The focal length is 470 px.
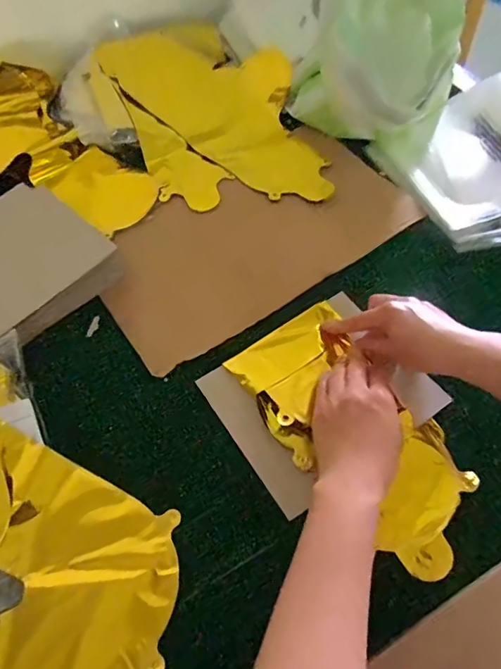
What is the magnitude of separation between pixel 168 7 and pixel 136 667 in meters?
0.995

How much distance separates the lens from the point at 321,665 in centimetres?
28.3

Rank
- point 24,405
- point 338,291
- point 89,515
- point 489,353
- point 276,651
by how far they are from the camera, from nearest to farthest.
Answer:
1. point 276,651
2. point 489,353
3. point 89,515
4. point 24,405
5. point 338,291

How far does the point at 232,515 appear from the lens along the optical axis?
1.349ft

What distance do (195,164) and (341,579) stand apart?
52.4 centimetres

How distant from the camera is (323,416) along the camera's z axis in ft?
1.300

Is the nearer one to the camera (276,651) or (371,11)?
(276,651)

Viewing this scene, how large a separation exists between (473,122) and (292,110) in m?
0.244

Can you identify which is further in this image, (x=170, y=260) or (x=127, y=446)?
(x=170, y=260)

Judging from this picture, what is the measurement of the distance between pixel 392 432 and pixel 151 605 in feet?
0.780

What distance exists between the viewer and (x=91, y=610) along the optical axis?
378mm

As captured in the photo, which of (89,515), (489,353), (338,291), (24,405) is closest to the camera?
(489,353)

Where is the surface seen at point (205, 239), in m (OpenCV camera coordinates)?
(-0.056, -0.117, 0.577)

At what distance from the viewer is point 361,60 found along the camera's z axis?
1.748 ft

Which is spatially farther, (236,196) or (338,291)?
(236,196)

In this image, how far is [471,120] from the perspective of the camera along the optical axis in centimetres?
63.3

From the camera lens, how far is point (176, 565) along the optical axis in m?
0.393

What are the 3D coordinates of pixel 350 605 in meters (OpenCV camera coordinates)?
(0.066, 0.178, 0.310)

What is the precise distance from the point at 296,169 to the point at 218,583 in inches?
19.25

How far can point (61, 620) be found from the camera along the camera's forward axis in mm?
373

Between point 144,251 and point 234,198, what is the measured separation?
134 mm

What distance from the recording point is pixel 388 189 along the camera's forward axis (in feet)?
1.980

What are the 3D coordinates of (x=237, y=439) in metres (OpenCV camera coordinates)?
(-0.012, 0.099, 0.441)
